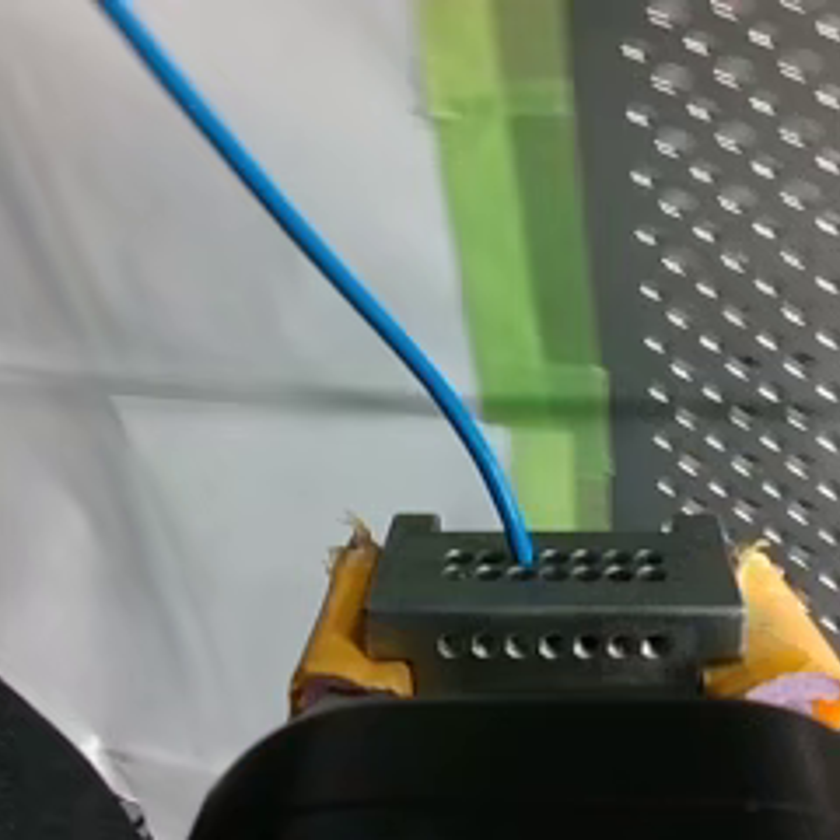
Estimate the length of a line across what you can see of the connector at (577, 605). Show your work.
Actual size ≈ 4.0 cm
Endpoints: (369, 605), (740, 605)
Apparent size = 740 − 369 = 371 px
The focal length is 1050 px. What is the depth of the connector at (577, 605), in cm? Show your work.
Distance from the camera = focal length × actual size ÷ apparent size = 1050 × 4.0 ÷ 371 = 11.3 cm
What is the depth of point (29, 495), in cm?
53.0
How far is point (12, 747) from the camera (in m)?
0.61
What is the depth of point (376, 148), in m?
0.38
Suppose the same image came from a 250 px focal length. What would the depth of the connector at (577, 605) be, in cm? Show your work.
Distance from the camera = focal length × actual size ÷ apparent size = 250 × 4.0 ÷ 371 = 2.7 cm
